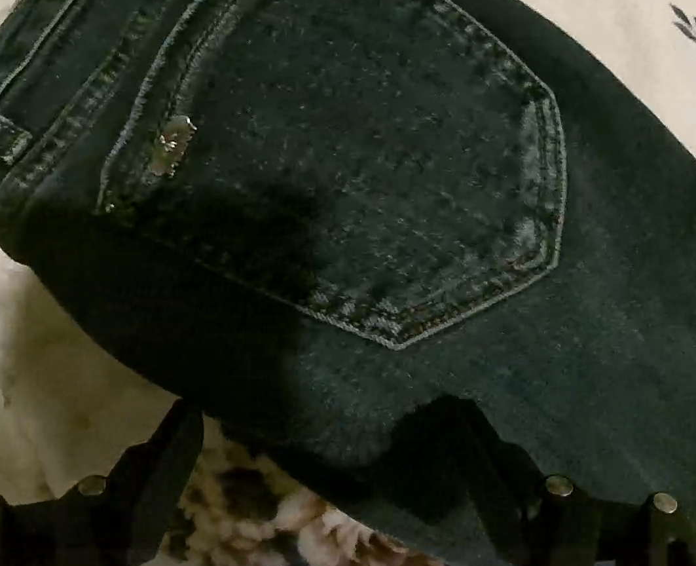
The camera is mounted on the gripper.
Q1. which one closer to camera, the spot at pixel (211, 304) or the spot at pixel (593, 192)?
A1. Closer: the spot at pixel (211, 304)

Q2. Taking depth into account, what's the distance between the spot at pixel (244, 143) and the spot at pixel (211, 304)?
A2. approx 6.8 centimetres

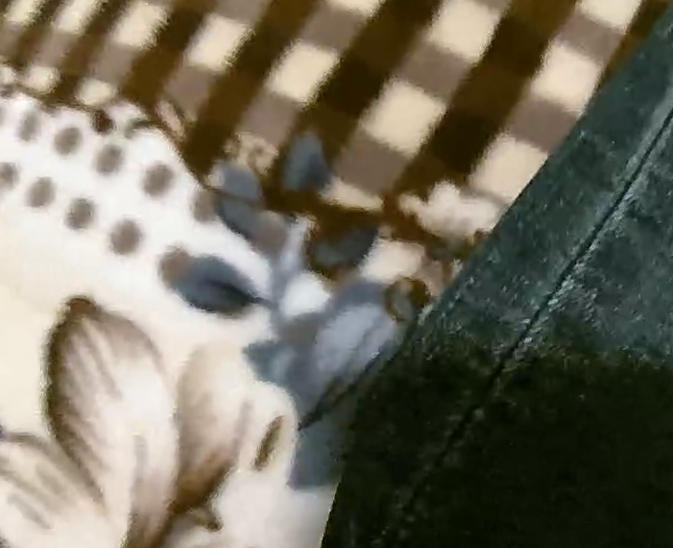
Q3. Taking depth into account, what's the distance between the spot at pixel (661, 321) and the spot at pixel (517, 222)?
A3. approx 3.2 centimetres

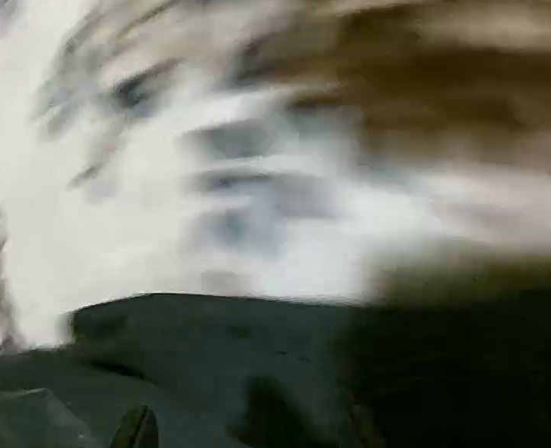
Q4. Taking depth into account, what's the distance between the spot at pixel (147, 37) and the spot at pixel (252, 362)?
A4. approx 10.6 centimetres

